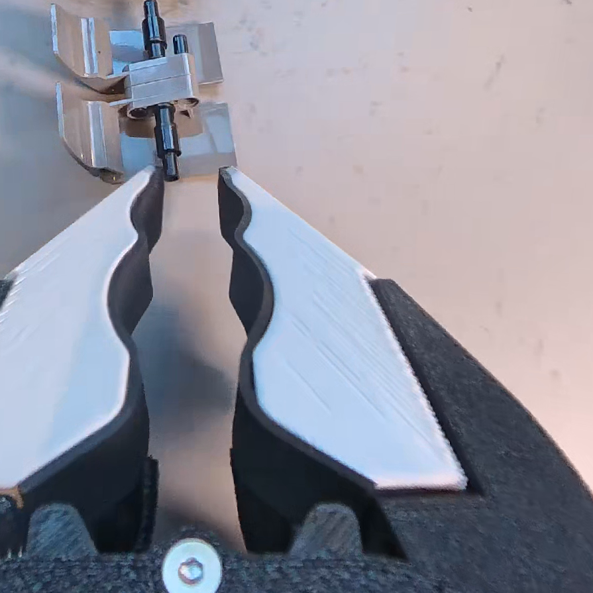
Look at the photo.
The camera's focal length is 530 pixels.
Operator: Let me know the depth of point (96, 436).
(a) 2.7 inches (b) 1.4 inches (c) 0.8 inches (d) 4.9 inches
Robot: (a) 2.7 inches
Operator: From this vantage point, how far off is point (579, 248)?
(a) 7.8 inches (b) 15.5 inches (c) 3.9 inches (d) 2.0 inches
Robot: (a) 7.8 inches
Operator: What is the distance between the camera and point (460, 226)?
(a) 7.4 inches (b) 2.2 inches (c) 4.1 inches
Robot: (a) 7.4 inches
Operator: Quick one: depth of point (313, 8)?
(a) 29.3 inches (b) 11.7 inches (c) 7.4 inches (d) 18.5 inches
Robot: (c) 7.4 inches
